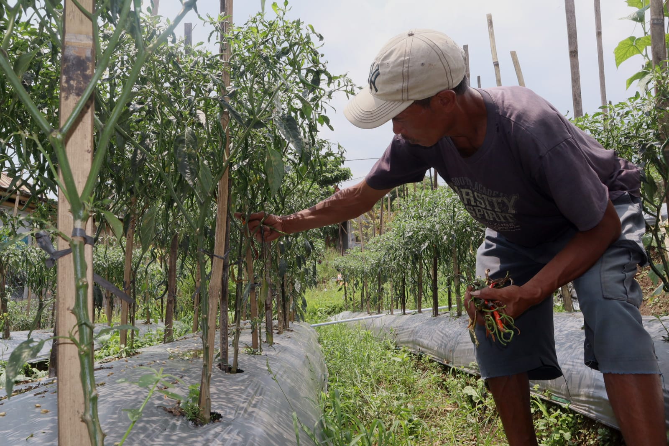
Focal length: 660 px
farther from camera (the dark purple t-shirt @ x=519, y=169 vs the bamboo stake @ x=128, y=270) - The bamboo stake.
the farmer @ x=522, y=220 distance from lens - 154 cm.
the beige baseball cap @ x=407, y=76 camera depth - 138 cm.
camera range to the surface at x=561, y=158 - 135 cm.
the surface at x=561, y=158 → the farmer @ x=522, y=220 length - 23 cm.
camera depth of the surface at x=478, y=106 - 147 cm.
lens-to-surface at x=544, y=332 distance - 163 cm.
